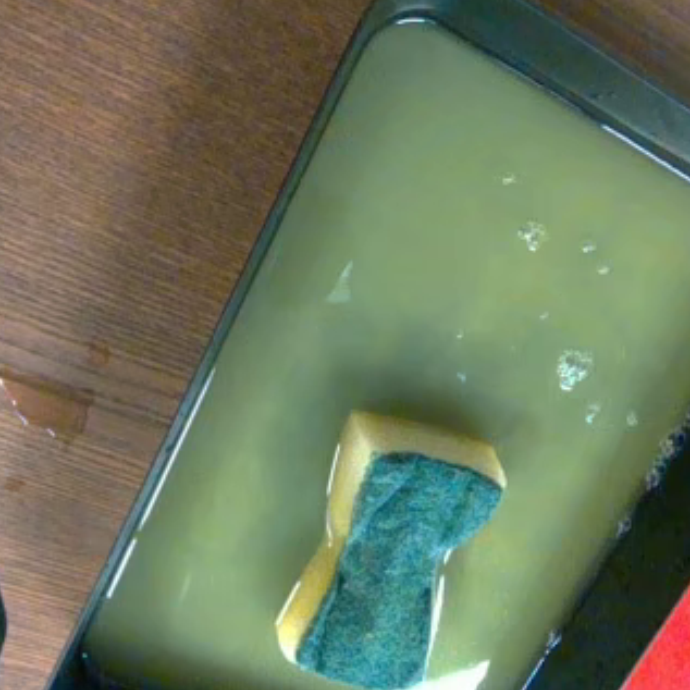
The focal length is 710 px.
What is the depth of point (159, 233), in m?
0.226
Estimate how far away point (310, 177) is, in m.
0.225
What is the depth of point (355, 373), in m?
0.246
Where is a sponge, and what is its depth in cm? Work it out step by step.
Pixel: (419, 482)
Endpoints: (346, 681), (434, 428)
Span in the image = sqrt((434 - 346)^2 + (681 - 428)^2) = 268 px
Physical span: about 9.3 cm
Depth = focal length * physical span / span in the image = 710 * 9.3 / 268 = 24.6 cm
